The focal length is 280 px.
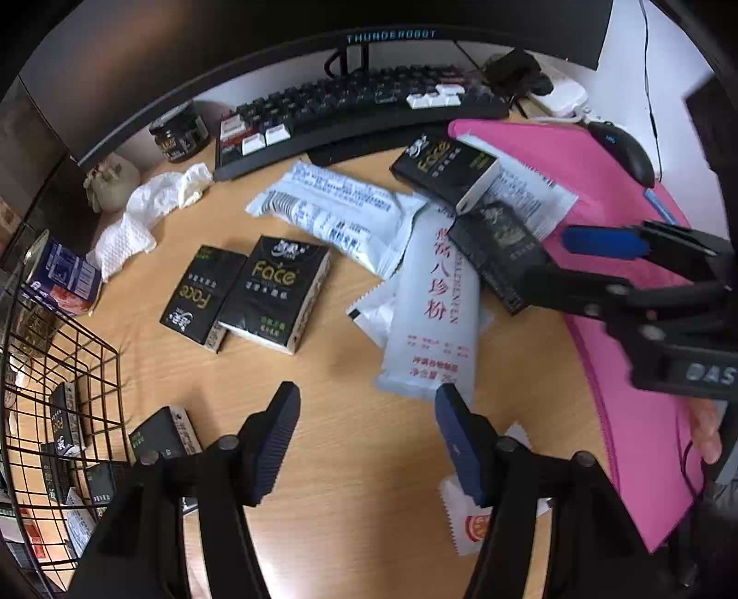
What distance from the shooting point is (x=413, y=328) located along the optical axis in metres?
0.13

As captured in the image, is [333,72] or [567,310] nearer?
[567,310]

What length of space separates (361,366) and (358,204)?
93 millimetres

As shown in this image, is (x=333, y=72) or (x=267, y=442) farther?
(x=333, y=72)

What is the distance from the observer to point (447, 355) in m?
0.13

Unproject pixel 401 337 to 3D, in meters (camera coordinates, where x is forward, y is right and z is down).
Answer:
(0.133, 0.017, 0.011)

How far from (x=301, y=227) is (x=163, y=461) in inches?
5.82

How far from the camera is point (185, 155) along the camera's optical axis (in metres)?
0.24

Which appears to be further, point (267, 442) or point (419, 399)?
point (419, 399)

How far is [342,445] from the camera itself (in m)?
0.13

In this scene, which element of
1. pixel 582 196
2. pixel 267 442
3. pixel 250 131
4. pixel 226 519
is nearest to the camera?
pixel 226 519

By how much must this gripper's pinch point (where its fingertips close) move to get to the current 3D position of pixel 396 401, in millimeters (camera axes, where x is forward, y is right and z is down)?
(6, 16, 9)

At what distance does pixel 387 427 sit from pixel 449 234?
10.8 centimetres

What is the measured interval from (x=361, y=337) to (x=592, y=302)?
0.11m

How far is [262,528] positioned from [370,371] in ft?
0.36

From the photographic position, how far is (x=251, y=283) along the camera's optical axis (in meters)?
0.15

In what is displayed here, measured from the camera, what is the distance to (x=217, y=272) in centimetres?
15.3

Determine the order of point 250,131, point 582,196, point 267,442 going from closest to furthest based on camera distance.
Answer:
point 267,442 < point 582,196 < point 250,131

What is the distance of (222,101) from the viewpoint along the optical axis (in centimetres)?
24.4

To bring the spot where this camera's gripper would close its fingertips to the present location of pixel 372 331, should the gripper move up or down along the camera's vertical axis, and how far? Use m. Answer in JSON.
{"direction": "up", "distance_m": 0.025}

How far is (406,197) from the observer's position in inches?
6.56

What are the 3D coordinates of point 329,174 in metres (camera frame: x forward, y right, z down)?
(0.166, -0.023, -0.089)

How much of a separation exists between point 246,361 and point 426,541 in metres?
0.14

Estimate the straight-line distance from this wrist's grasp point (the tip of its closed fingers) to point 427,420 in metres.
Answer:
0.04

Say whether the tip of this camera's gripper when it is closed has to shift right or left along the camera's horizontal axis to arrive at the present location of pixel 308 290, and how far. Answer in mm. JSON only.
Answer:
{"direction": "left", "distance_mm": 29}

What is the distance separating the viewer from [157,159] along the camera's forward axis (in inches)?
10.04

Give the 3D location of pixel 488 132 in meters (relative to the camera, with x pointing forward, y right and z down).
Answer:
(0.211, 0.116, -0.172)
